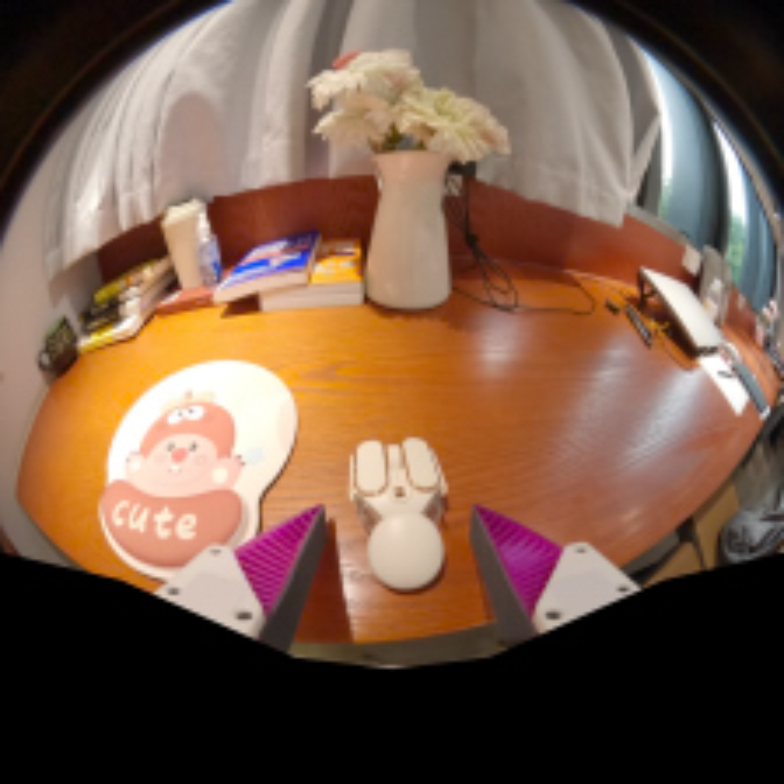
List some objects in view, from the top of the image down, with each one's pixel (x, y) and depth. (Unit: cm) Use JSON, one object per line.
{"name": "beige paper cup", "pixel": [180, 222], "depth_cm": 34.3}
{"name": "clear plastic bottle", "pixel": [208, 243], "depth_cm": 37.8}
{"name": "book", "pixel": [288, 260], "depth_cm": 40.5}
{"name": "white vase", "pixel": [407, 264], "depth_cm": 37.1}
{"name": "book", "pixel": [337, 271], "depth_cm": 41.6}
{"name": "black cable", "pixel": [502, 295], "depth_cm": 46.6}
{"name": "book", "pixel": [183, 299], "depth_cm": 41.4}
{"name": "cartoon mouse pad", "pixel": [194, 456], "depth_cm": 22.4}

